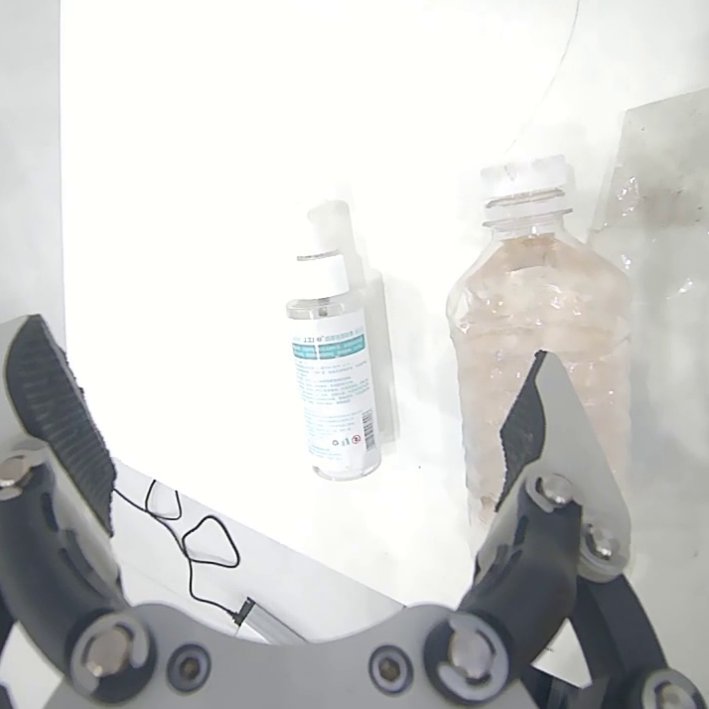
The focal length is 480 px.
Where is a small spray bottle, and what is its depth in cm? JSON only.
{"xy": [327, 313], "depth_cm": 23.0}
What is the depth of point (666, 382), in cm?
20.1
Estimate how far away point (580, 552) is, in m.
0.080
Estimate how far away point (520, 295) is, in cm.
17.4
